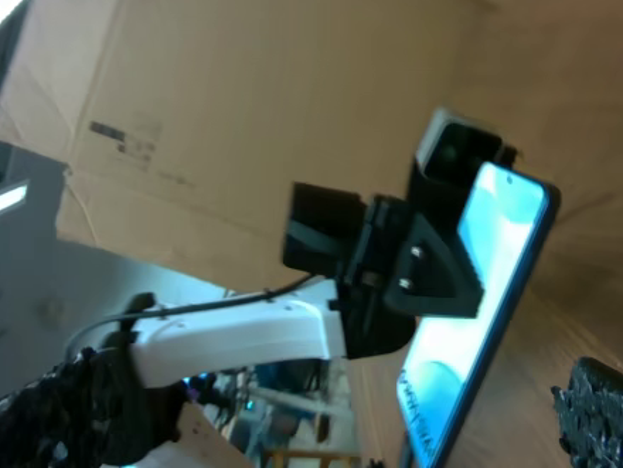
Teleop check — nudging the hand 70mm forward, would it still be short of the phone at (513, 203)? (yes/no)

Yes.

Could you work out how far sideways the hand needs to shift to line up with the phone at (513, 203)? Answer in a sentence.

It's 78mm right.

